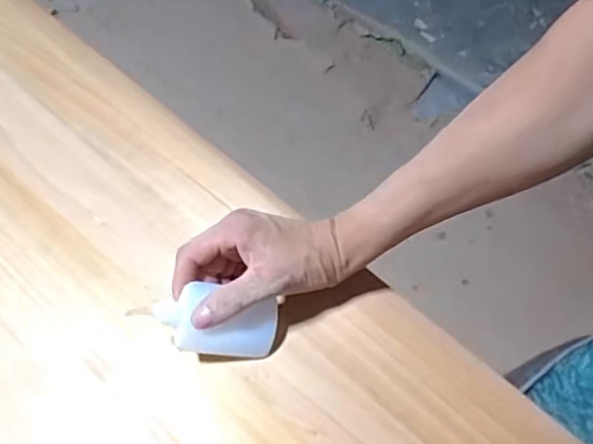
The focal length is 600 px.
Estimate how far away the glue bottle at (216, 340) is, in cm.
42.0
